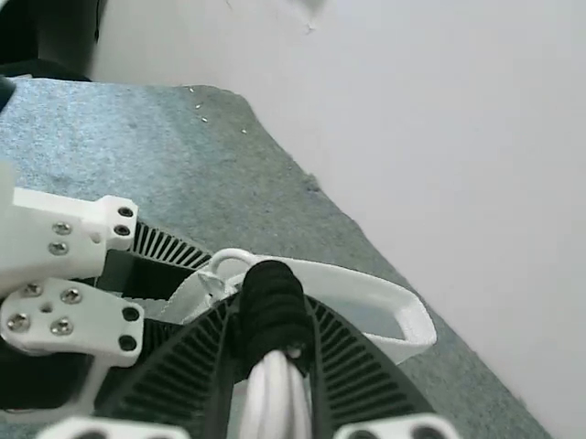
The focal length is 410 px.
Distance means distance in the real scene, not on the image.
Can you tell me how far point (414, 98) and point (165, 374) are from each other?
50.3cm

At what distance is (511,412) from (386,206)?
285 millimetres

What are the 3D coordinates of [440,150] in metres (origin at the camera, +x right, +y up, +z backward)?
(0.171, 0.086, -0.510)

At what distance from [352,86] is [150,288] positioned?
0.486 metres

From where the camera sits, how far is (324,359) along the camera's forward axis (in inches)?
3.99

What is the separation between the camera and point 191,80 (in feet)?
2.836

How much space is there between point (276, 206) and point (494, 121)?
0.288m

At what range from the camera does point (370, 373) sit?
9.4cm

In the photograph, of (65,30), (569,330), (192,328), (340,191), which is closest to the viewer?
(192,328)

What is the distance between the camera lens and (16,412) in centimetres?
12.9

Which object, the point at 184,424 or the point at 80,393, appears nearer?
the point at 184,424

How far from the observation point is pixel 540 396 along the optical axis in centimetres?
47.0

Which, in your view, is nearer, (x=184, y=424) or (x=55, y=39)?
(x=184, y=424)

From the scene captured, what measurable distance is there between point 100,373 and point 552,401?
1.641ft

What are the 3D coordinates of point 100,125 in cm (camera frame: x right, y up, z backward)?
(-26.9, 12.6, -55.2)

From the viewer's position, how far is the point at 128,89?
64.5 cm

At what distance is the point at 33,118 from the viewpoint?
20.07 inches

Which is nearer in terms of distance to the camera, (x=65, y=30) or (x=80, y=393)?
(x=80, y=393)

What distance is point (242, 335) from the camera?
0.380ft

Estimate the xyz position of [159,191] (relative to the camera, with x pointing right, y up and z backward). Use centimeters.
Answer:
(-17.3, 3.5, -50.3)

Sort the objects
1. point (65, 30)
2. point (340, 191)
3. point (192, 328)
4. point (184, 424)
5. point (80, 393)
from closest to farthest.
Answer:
point (184, 424) < point (192, 328) < point (80, 393) < point (340, 191) < point (65, 30)

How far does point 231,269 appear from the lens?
0.176 m

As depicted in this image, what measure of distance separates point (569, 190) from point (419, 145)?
0.175 metres
